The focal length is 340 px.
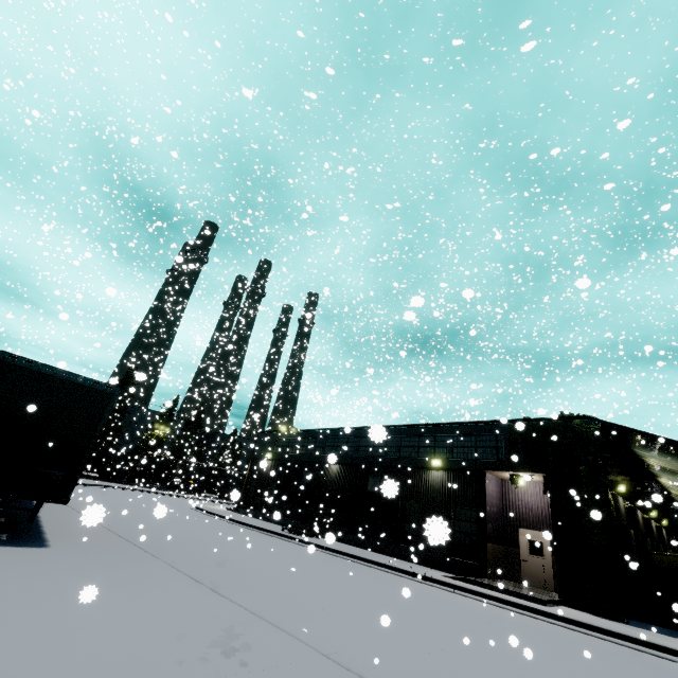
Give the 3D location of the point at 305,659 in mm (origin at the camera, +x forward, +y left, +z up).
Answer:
(4527, 446, -4280)

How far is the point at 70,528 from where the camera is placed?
10234 millimetres

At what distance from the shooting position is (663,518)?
90.3 feet

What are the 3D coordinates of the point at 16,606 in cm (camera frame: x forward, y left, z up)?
(443, 422, -350)

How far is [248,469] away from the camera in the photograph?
34781mm

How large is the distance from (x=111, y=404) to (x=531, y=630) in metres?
13.5

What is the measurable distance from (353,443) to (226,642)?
73.7 ft

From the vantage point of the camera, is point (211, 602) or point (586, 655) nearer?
point (211, 602)

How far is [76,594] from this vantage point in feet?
17.1

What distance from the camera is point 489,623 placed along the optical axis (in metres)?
9.84

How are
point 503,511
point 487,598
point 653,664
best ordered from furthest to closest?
point 503,511, point 487,598, point 653,664

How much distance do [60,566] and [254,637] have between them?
434cm

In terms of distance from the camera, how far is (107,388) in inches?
350

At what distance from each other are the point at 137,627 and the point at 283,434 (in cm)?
2948

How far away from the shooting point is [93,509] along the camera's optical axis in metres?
1.63

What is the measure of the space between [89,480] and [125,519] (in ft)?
103

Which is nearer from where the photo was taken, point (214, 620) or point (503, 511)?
point (214, 620)

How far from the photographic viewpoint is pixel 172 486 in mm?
53844

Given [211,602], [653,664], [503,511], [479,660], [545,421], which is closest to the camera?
[211,602]

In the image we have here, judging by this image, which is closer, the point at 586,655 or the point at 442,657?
the point at 442,657

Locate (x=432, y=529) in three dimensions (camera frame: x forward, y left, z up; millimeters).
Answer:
(2277, -630, -1277)

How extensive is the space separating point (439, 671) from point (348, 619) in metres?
2.49

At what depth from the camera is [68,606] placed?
15.6 feet
